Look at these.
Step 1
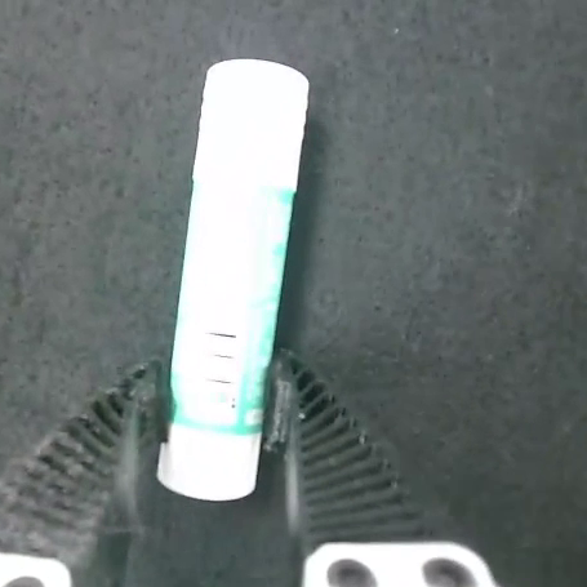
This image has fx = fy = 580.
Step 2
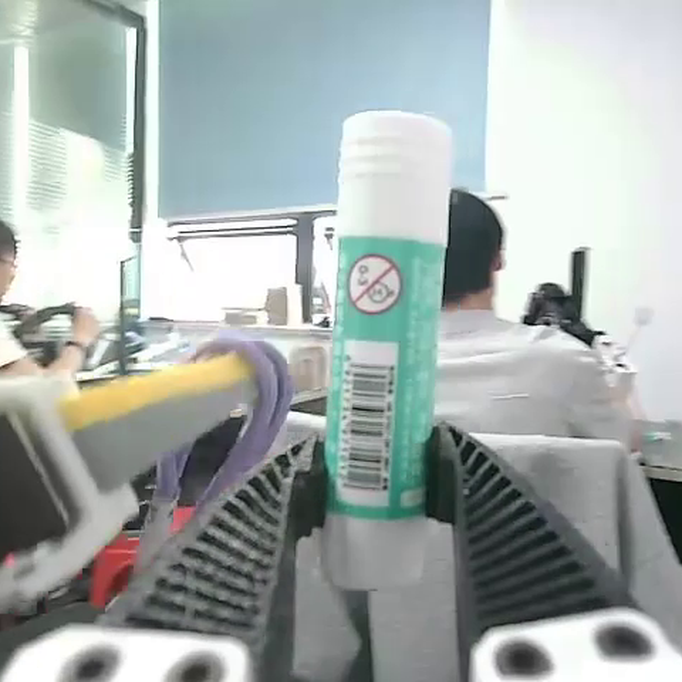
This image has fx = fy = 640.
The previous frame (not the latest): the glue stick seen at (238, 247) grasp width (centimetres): 2
